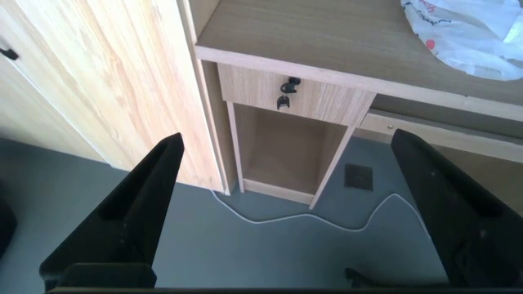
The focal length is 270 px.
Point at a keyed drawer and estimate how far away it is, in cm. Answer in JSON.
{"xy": [322, 101], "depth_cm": 51.2}
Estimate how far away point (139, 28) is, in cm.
43.6
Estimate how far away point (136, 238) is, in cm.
8.7
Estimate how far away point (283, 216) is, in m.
1.035
